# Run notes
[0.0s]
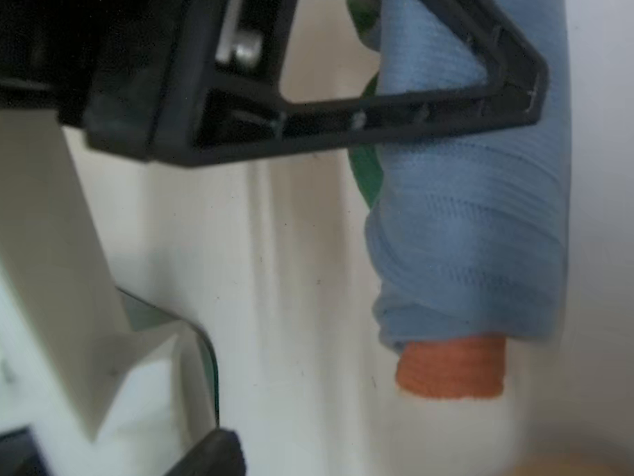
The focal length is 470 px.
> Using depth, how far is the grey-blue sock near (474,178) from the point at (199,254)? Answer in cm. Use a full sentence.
The direct distance between the grey-blue sock near (474,178) and the point at (199,254) works out to 24.6 cm.
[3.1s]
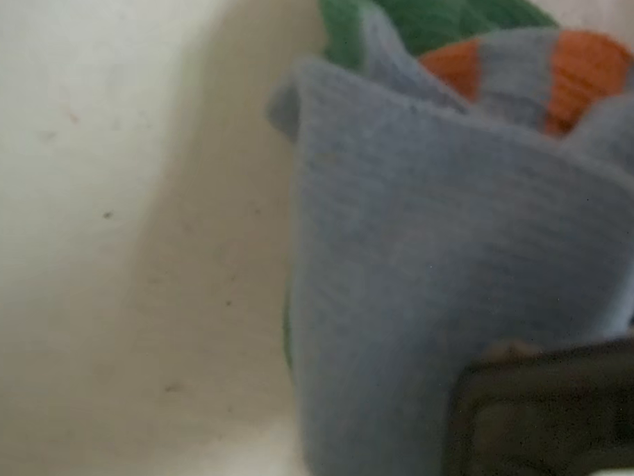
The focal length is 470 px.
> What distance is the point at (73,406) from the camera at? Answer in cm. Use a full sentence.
The distance from the camera to the point at (73,406) is 10.3 cm.
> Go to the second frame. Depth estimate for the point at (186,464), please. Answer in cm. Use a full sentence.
Relative to the camera, the point at (186,464) sits at a depth of 11.1 cm.
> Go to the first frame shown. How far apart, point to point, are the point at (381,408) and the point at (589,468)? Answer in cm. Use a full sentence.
Taking depth into account, the point at (381,408) and the point at (589,468) are 8.9 cm apart.
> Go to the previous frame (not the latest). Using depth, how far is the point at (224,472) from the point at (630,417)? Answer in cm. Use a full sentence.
The distance separating the point at (224,472) and the point at (630,417) is roughly 10.2 cm.
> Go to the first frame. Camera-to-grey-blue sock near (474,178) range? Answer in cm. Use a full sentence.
The range from the camera to the grey-blue sock near (474,178) is 9.3 cm.
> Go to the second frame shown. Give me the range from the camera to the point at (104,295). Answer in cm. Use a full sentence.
Measured from the camera, the point at (104,295) is 9.5 cm away.
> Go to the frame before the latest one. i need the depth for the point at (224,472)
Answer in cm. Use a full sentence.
The point at (224,472) appears at a camera distance of 9.9 cm.
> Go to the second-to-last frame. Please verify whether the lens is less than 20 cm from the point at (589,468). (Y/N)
Y.
